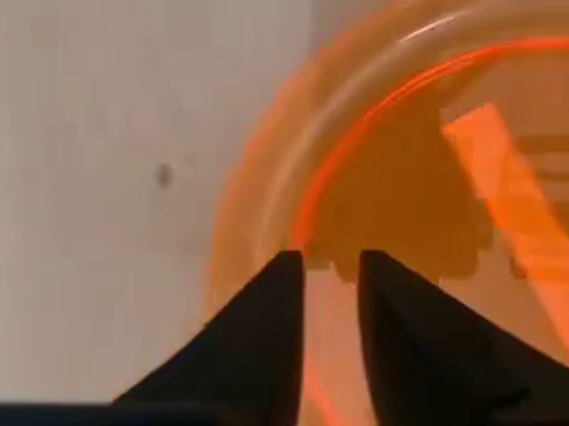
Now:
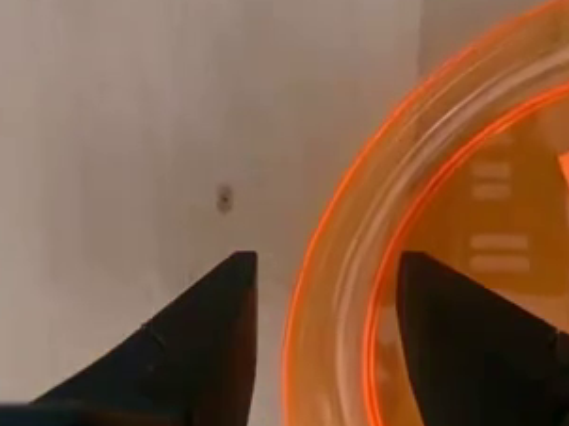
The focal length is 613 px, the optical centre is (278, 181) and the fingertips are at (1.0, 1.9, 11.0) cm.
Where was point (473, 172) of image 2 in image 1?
[365, 142]
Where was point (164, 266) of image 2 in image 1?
[122, 235]
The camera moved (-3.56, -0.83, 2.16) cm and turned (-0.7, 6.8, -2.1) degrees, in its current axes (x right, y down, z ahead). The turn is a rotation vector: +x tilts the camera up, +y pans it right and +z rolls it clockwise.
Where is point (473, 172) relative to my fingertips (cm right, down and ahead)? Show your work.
In image 1: (365, 142)
Lens distortion: small
With the camera's turn undone = (365, 142) rotated by (0.7, -6.8, 2.1) degrees = (293, 137)
Shift in x = 293 - 473 = -180 px
Pixels from centre = 293 - 278 = 15 px
Depth = (focal length × move right - pixels from centre × move ahead) / shift = (613 × (-3.56) - 15 × 2.16) / (-180) = (-2182.28 - 32.4) / (-180) = -2214.68 / (-180) = 12.3 cm
Right of the camera = (x - centre x) × depth / focal length = (473 - 278) × 12.3 / 613 = 3.9 cm
Down from the camera = (y - centre y) × depth / focal length = (172 - 181) × 12.3 / 613 = -0.2 cm
From the fingertips = (right, down, depth) - fingertips = (3.9, -0.2, 12.3) - (1.0, 1.9, 11.0) = (2.9, -2.1, 1.3) cm
Between the fingers? no
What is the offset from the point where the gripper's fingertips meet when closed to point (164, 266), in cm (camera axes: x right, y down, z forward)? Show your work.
In image 1: (122, 235)
Lens distortion: small
With the camera's turn undone = (122, 235) rotated by (0.7, -6.8, 2.1) degrees = (40, 222)
Shift in x = 40 - 164 = -124 px
Pixels from centre = 40 - 278 = -238 px
Depth = (focal length × move right - pixels from centre × move ahead) / shift = (613 × (-3.56) - (-238) × 2.16) / (-124) = (-2182.28 - (-514.08)) / (-124) = -1668.2 / (-124) = 13.5 cm
Right of the camera = (x - centre x) × depth / focal length = (164 - 278) × 13.5 / 613 = -2.5 cm
Down from the camera = (y - centre y) × depth / focal length = (266 - 181) × 13.5 / 613 = 1.9 cm
From the fingertips = (right, down, depth) - fingertips = (-2.5, 1.9, 13.5) - (1.0, 1.9, 11.0) = (-3.5, 0.0, 2.5) cm
Between the fingers? no
